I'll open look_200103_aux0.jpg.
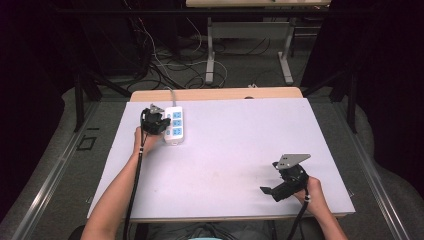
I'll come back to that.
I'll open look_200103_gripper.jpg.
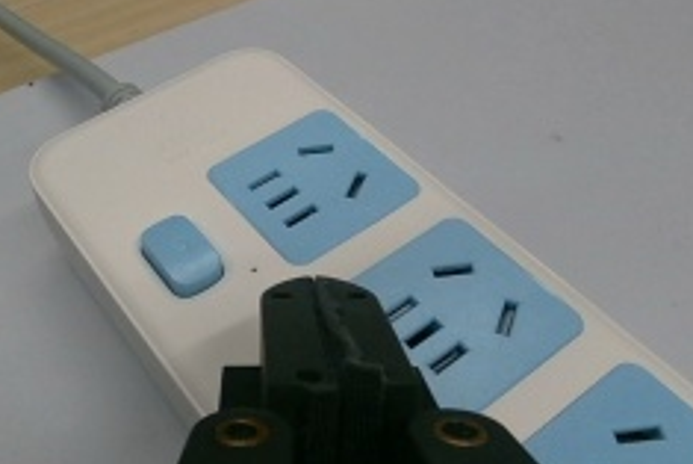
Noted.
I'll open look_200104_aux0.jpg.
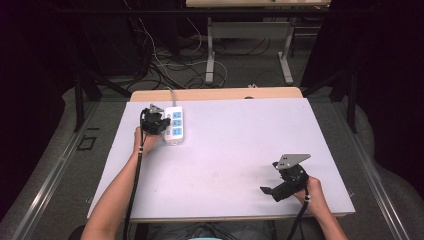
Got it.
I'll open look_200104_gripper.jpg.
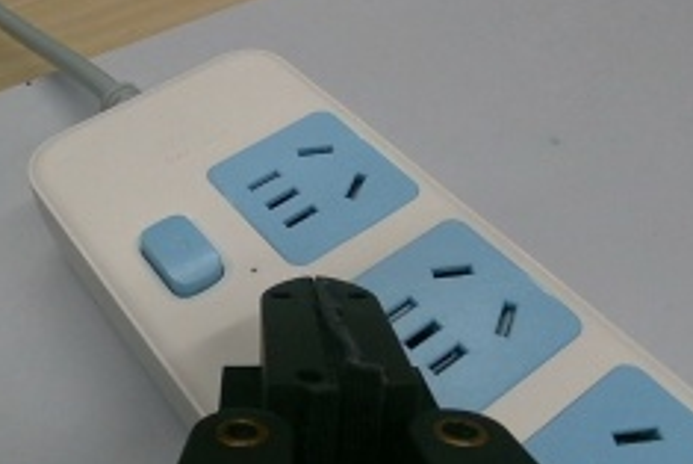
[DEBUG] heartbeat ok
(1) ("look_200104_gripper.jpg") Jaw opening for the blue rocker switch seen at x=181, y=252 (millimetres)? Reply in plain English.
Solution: The physical width of the blue rocker switch seen at x=181, y=252 comes out to 11 mm.
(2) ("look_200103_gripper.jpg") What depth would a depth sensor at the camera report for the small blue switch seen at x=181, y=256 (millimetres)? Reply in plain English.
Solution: The estimated depth of the small blue switch seen at x=181, y=256 from the camera is 125 mm.
